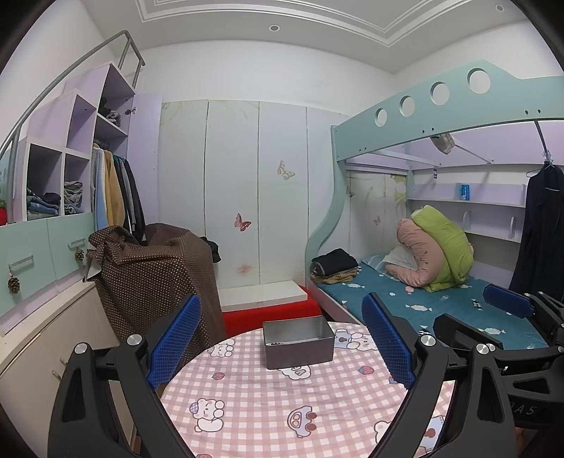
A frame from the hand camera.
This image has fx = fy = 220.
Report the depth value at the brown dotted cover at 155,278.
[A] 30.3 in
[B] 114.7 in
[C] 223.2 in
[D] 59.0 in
A
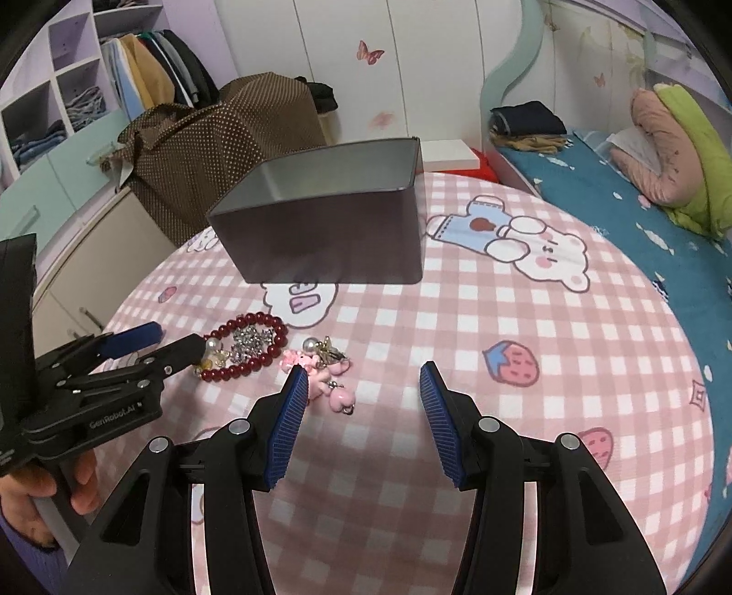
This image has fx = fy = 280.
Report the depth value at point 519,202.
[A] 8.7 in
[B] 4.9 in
A
